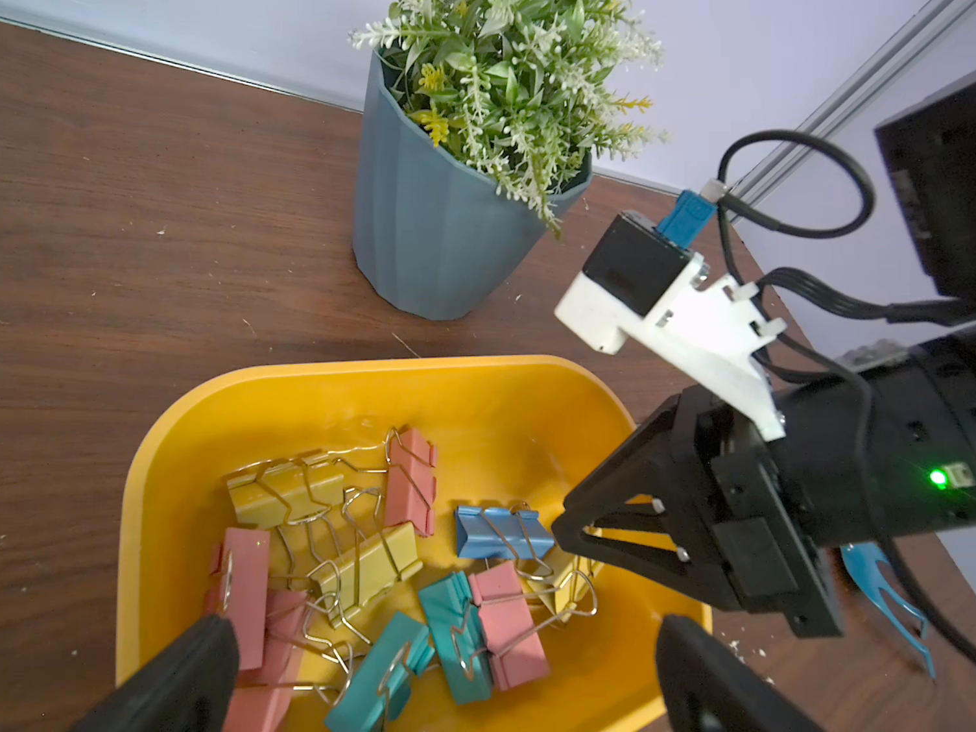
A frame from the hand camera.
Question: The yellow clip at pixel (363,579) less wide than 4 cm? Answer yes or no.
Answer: Yes.

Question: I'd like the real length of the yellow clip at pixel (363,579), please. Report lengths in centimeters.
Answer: 4.8 cm.

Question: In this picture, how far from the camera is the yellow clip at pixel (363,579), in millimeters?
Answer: 208 mm.

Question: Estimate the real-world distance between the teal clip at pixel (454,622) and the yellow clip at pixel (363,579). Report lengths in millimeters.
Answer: 49 mm.

